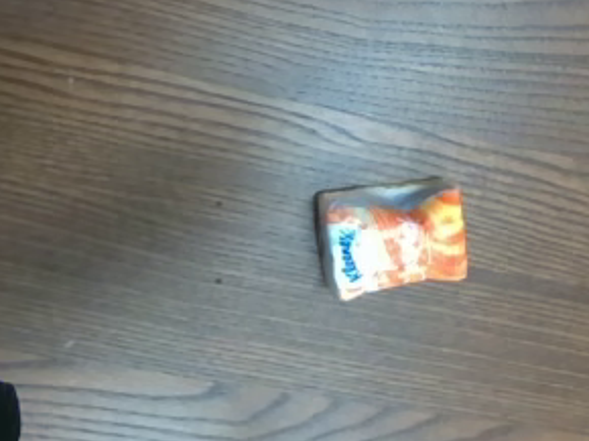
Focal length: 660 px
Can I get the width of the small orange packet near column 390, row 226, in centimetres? roughly 7.7 centimetres
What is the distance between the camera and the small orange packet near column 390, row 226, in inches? Looks like 13.4 inches.
